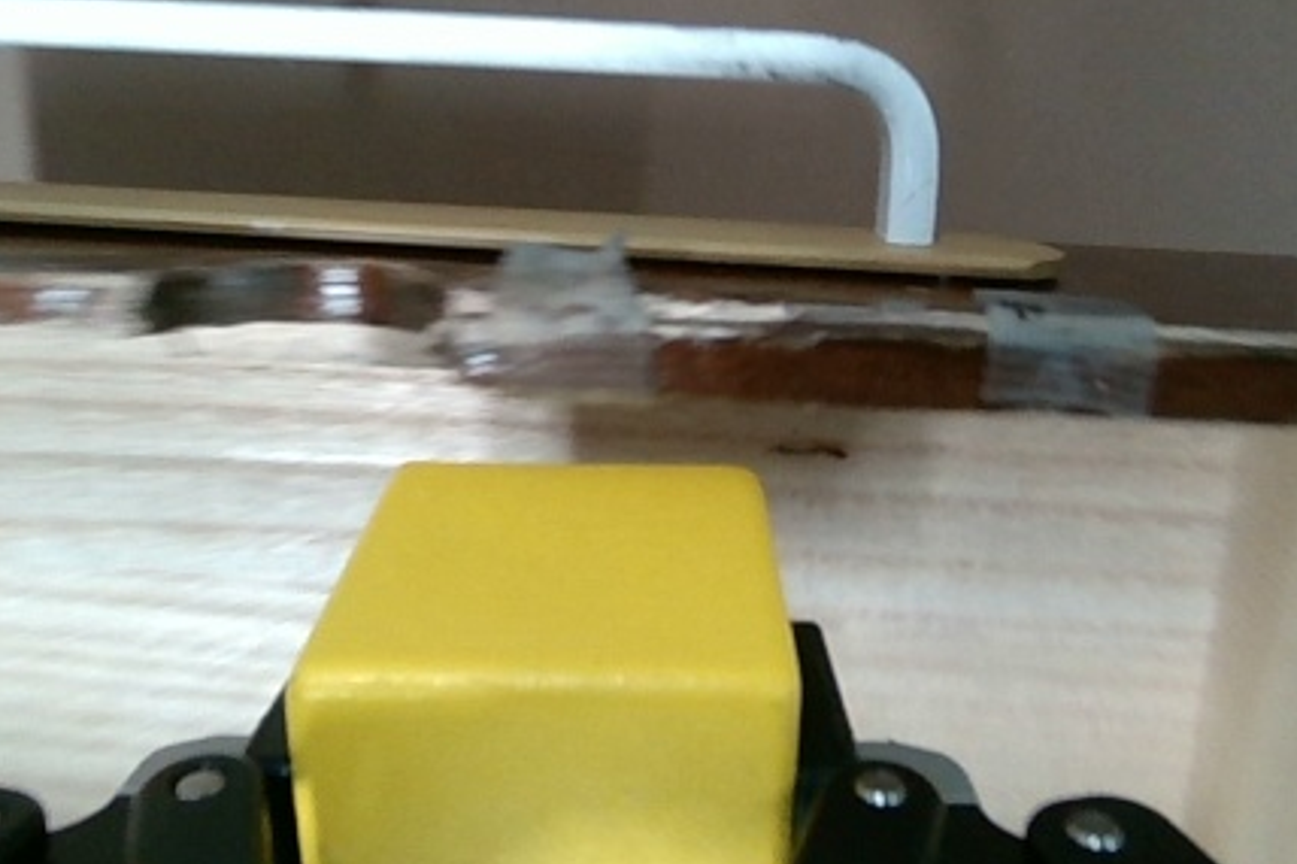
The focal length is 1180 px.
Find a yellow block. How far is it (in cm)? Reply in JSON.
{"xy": [543, 692], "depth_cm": 11.2}
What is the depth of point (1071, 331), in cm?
14.4
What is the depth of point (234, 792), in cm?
11.4
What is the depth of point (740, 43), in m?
0.173
